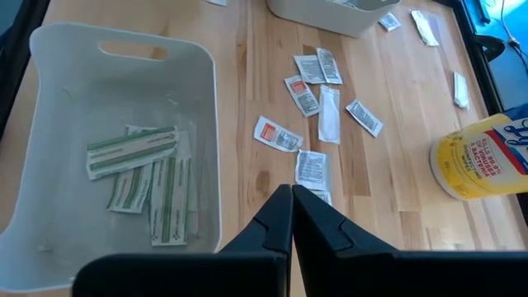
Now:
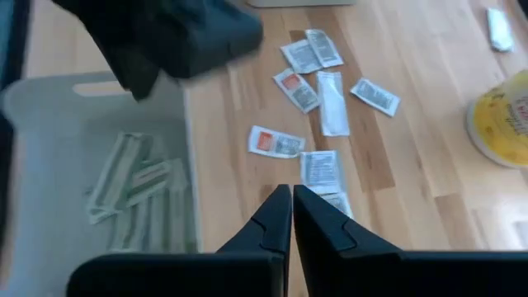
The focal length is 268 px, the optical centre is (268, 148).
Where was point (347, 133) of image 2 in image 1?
[338, 142]
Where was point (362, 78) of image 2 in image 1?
[356, 100]
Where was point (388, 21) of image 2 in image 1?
[382, 60]
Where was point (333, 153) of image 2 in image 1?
[324, 156]
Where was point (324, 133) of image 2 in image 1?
[319, 137]
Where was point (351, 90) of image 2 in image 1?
[346, 107]
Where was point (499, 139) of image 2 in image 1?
[453, 173]
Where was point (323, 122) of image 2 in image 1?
[320, 128]
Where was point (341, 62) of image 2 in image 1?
[341, 82]
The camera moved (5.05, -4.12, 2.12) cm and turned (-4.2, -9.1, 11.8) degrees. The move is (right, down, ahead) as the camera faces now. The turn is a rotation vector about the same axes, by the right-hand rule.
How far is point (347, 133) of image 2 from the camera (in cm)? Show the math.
Same point in image 1: (338, 142)
Lens distortion: small
Without the rotation = (338, 142) rotated by (4.2, 9.1, -11.8) degrees = (381, 102)
Parallax in x = 381 - 347 = 34 px
Pixels from centre = 381 - 268 = 113 px
Depth = (focal length · move right - pixels from centre · move ahead) / parallax = (268 · 5.05 - 113 · 2.12) / 34 = (1353.4 - 239.56) / 34 = 1113.84 / 34 = 32.8 cm
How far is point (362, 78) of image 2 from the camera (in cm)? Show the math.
Same point in image 1: (356, 100)
Lens distortion: small
Without the rotation = (356, 100) rotated by (4.2, 9.1, -11.8) degrees = (393, 52)
Parallax in x = 393 - 362 = 31 px
Pixels from centre = 393 - 268 = 125 px
Depth = (focal length · move right - pixels from centre · move ahead) / parallax = (268 · 5.05 - 125 · 2.12) / 31 = (1353.4 - 265) / 31 = 1088.4 / 31 = 35.1 cm
